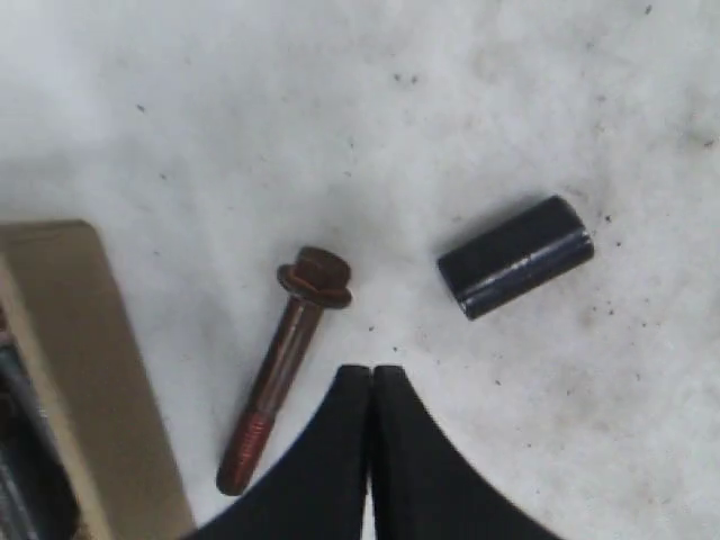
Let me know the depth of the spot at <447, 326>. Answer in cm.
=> approximately 15.3 cm
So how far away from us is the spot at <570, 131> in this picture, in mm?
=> approximately 140 mm
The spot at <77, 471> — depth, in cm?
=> approximately 12.4 cm
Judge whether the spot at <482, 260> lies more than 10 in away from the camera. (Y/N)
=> N
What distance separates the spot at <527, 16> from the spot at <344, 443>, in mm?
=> approximately 108 mm
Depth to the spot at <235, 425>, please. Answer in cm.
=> approximately 16.2 cm
